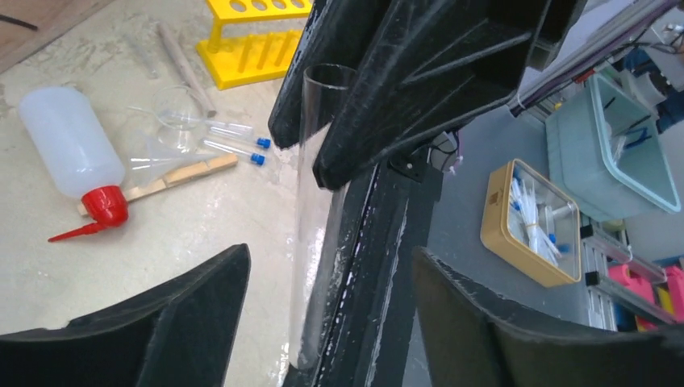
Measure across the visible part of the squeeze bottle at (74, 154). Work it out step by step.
Actual size ≈ 14.9 cm
Opposite edges: (59, 87), (93, 233)
Apparent size = √((93 - 59)² + (233 - 87)²) = 150 px
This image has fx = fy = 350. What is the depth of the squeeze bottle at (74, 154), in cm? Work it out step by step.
Depth = focal length · actual size / apparent size = 350 · 14.9 / 150 = 34.8 cm
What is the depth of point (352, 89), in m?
0.09
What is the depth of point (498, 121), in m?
0.80
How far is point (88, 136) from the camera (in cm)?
34.2
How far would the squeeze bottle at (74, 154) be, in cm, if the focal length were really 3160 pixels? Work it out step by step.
Depth = focal length · actual size / apparent size = 3160 · 14.9 / 150 = 313.9 cm
